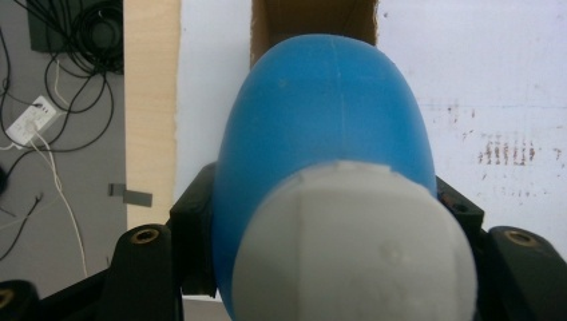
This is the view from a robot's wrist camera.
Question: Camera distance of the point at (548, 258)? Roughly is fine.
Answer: Looks like 7 centimetres.

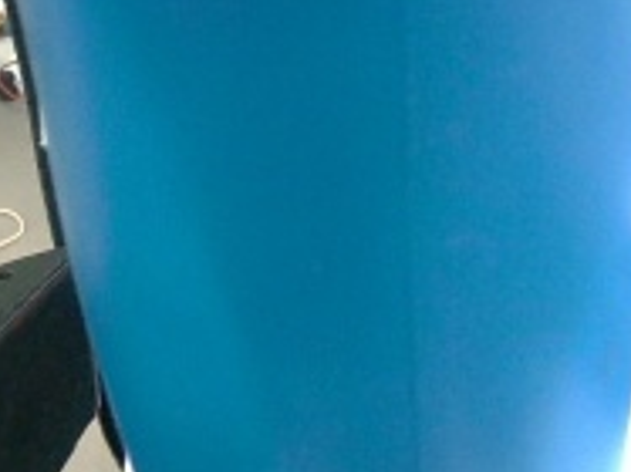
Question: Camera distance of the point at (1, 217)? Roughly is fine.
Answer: Looks like 265 centimetres.

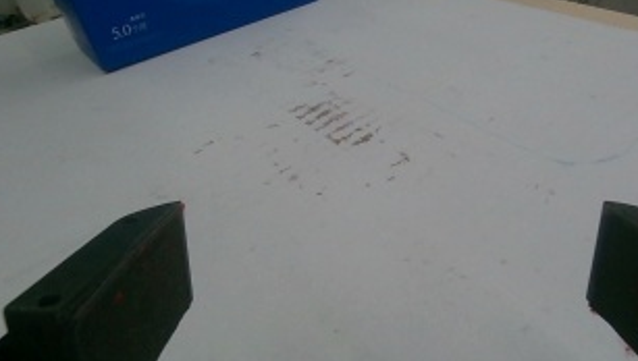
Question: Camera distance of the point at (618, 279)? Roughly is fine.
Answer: Looks like 8 centimetres.

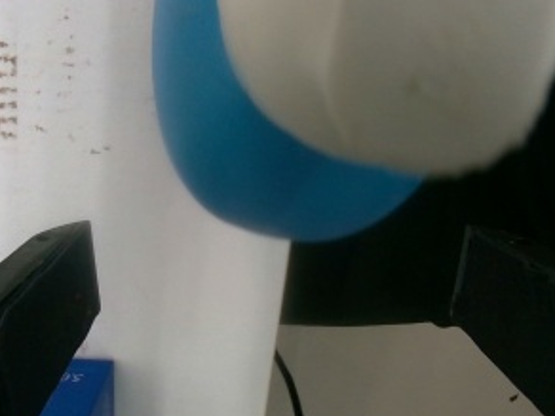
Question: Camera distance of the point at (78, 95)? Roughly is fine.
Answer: Looks like 33 centimetres.

